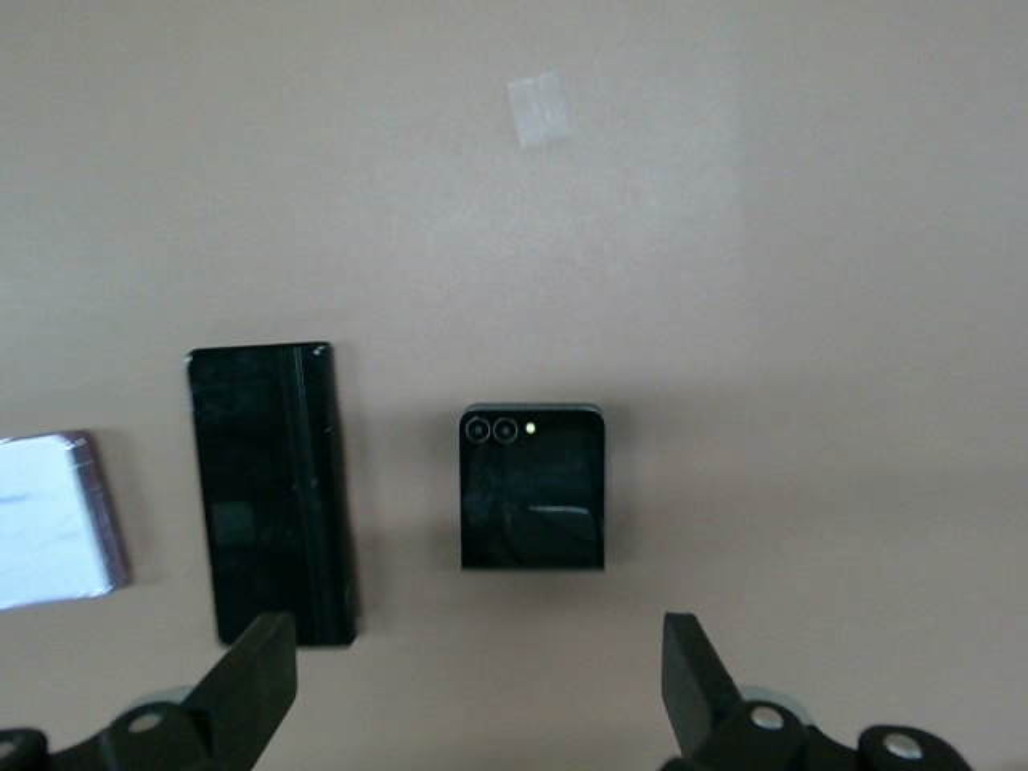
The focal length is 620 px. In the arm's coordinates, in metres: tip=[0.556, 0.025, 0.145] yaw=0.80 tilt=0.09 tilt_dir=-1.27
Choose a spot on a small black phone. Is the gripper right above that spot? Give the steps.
Small black phone: at (532, 492)
Where the gripper would land: (509, 474)
Gap right in the image ≈ 0.010 m
Gap up in the image ≈ -0.009 m
Image right, in the arm's axes = (cos(yaw), sin(yaw)) = (cos(0.80), sin(0.80)) = (0.697, 0.717)
Image up, in the arm's axes = (-sin(yaw), cos(yaw)) = (-0.717, 0.697)
Move = gap right · image right + gap up · image up = 0.010 · (0.697, 0.717) + (-0.009) · (-0.717, 0.697) = (0.013, 0.001) m
Target = tip + move = (0.556, 0.025) + (0.013, 0.001) = (0.569, 0.026) m
Length of the move = √(0.013² + 0.001²) = 0.013 m
Lined up (within 0.02 m)? 0.013 < 0.02, so yes
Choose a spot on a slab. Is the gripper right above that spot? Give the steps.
Slab: at (272, 492)
Where the gripper would land: (509, 474)
Gap right in the image ≈ -0.120 m
Gap up in the image ≈ -0.010 m
Image right, in the arm's axes = (cos(yaw), sin(yaw)) = (cos(0.80), sin(0.80)) = (0.697, 0.717)
Image up, in the arm's axes = (-sin(yaw), cos(yaw)) = (-0.717, 0.697)
Move = gap right · image right + gap up · image up = -0.120 · (0.697, 0.717) + (-0.010) · (-0.717, 0.697) = (-0.076, -0.093) m
Target = tip + move = (0.556, 0.025) + (-0.076, -0.093) = (0.480, -0.068) m
Length of the move = √((-0.076)² + (-0.093)²) = 0.120 m
Lined up (within 0.02 m)? 0.120 ≥ 0.02, so no
